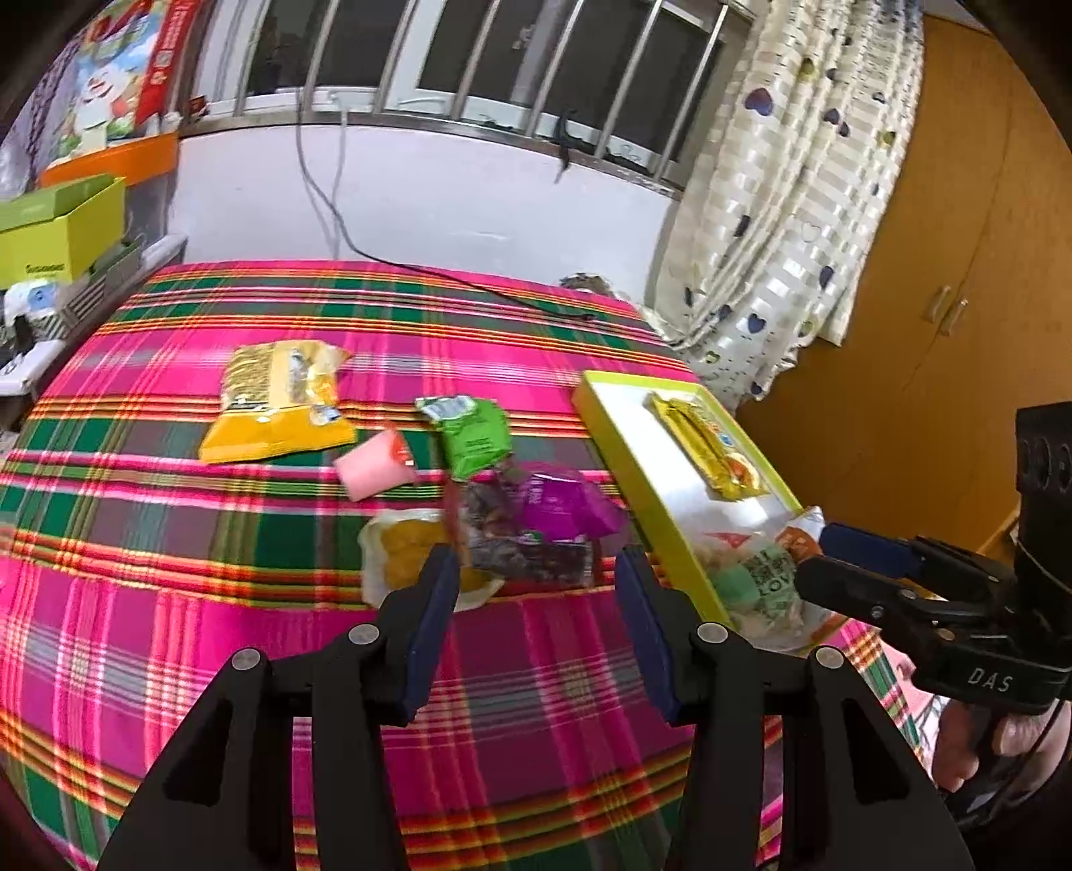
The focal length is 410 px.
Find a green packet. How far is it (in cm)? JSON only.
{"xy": [474, 427], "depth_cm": 25.9}
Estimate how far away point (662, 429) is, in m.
0.382
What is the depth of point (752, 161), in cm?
57.8
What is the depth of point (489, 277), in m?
0.560
